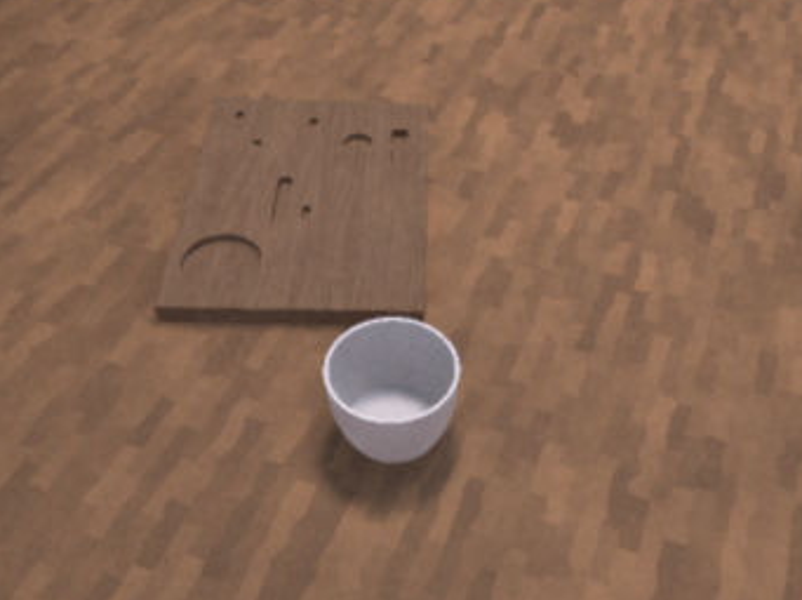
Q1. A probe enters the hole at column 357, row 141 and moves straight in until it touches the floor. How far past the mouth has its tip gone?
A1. 0.4 centimeters

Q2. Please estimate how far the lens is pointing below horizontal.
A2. 46 deg

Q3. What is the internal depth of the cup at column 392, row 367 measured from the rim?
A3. 3.9 centimeters

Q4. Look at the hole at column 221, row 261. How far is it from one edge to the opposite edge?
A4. 4.2 centimeters

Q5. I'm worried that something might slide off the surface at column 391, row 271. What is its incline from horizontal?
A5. 0 deg

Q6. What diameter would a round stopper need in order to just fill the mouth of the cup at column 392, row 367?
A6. 5.6 centimeters

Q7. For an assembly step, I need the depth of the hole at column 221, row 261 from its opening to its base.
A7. 0.5 centimeters

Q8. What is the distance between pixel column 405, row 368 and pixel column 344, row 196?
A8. 13.3 centimeters

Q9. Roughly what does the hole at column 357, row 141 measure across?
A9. 1.7 centimeters

